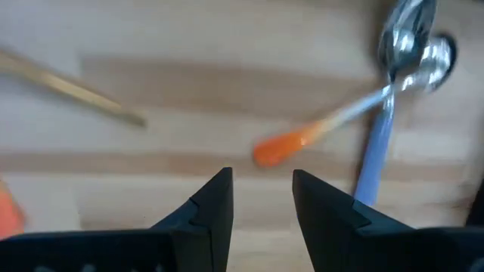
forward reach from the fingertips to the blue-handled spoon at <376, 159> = 0.073 meters
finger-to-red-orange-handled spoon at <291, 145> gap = 0.069 meters
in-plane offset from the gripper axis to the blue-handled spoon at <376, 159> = right by 0.089 meters, down by 0.027 meters
